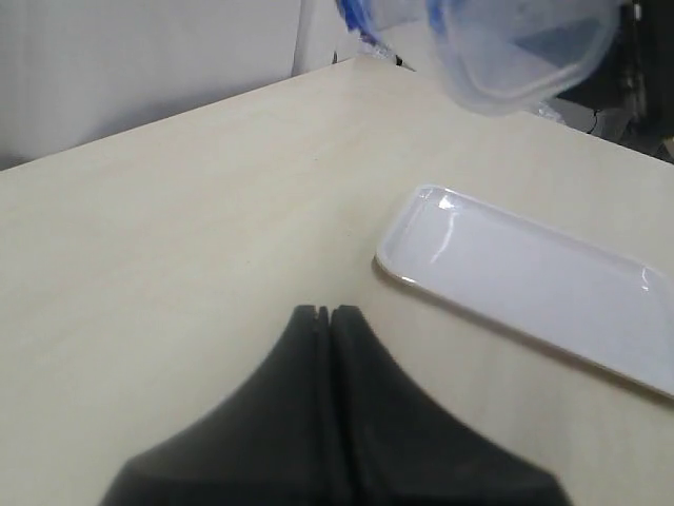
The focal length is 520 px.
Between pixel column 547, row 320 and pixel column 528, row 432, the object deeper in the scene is pixel column 547, row 320.
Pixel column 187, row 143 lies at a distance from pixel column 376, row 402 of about 49.7 cm.
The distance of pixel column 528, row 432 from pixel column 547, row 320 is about 12.1 cm.
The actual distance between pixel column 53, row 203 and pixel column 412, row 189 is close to 33.9 cm.
